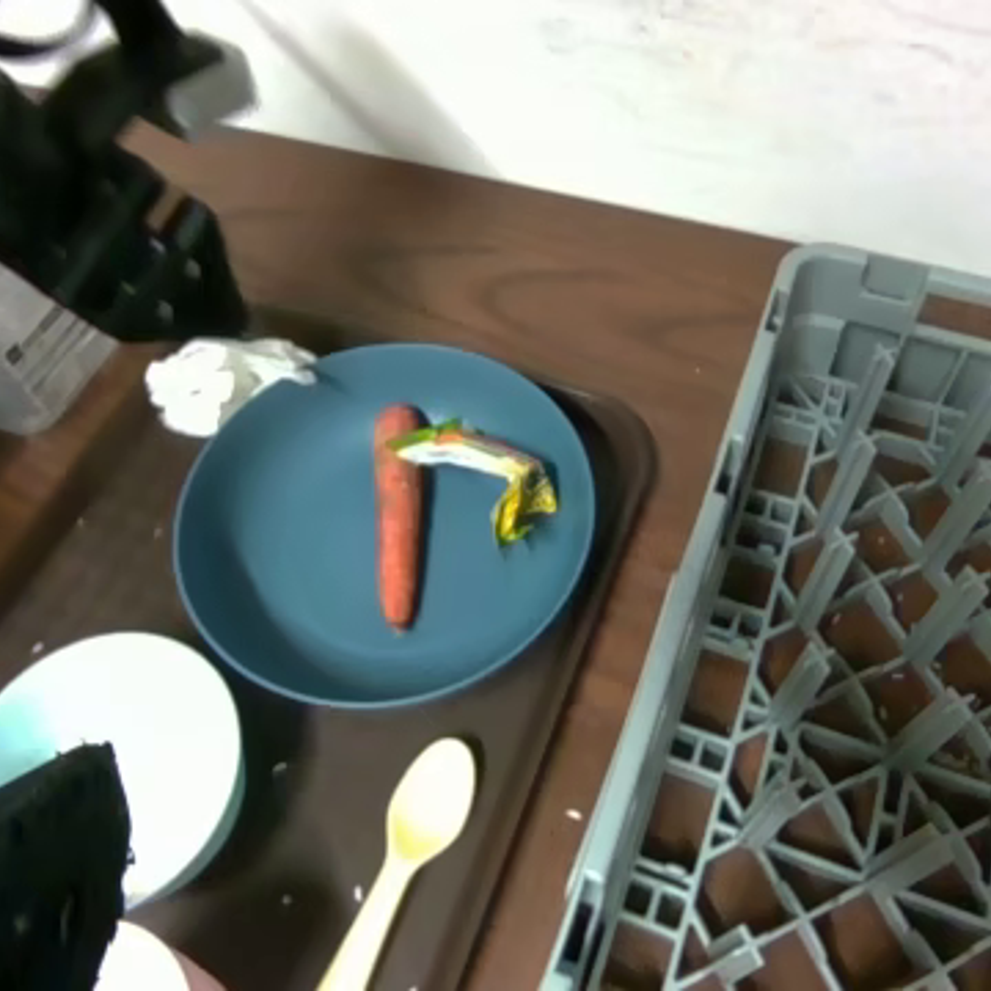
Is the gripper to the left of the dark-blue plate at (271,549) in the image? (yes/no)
No.
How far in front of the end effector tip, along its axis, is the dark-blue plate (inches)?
13.3 in.
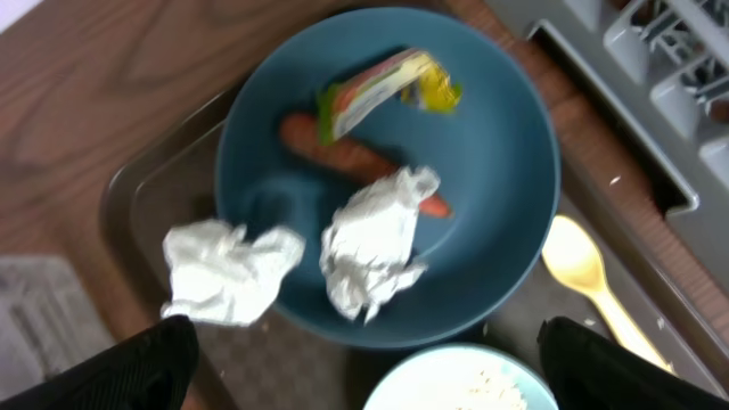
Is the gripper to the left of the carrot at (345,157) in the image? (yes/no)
No.
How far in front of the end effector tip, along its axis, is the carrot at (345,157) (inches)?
6.3 in.
